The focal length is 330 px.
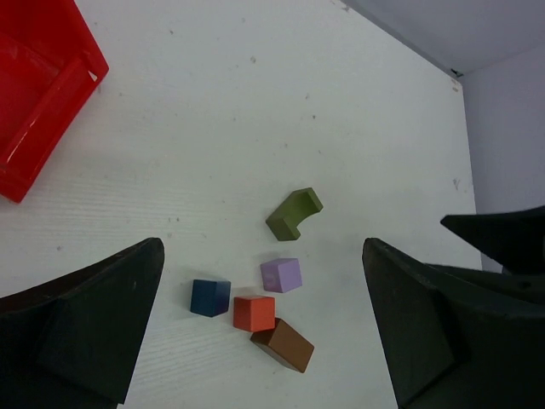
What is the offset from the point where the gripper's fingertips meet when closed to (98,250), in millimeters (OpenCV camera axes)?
(-132, 9, 109)

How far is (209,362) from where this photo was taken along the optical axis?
1.004 feet

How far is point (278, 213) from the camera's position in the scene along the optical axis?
0.37 metres

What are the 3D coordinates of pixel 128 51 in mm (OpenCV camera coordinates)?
(-132, -137, 290)

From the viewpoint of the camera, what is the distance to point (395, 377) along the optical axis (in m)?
0.11

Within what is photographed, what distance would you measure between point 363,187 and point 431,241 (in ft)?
0.73

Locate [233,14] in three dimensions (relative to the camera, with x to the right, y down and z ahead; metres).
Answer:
(-0.050, -0.217, 0.371)

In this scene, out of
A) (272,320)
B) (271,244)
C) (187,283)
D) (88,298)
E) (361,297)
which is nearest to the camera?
(88,298)

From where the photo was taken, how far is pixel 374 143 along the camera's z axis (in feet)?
1.74

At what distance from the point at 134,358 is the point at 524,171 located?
856mm

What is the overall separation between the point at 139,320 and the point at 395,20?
694 millimetres

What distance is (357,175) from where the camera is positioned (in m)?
0.49

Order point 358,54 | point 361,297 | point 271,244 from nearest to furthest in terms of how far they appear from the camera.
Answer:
1. point 271,244
2. point 361,297
3. point 358,54

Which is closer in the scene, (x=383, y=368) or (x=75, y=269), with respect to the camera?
(x=75, y=269)

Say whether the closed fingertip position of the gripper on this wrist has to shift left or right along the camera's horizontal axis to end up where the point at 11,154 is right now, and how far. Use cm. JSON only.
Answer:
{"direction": "left", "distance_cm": 14.8}

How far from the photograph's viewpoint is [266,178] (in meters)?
0.38

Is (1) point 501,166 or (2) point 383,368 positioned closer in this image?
(2) point 383,368

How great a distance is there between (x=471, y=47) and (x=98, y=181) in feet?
2.62

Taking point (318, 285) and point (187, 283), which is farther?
point (318, 285)

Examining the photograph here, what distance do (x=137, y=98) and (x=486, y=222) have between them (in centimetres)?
37.6

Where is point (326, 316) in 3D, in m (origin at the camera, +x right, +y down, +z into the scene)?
(0.061, 0.138, 0.418)

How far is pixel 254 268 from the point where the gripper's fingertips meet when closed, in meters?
0.21

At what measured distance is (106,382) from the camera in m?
0.10

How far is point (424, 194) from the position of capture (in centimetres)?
62.3

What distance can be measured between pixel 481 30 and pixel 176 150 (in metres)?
0.70

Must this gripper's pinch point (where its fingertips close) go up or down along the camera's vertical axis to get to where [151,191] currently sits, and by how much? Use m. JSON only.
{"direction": "up", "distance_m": 0.038}

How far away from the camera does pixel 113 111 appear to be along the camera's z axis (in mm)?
276
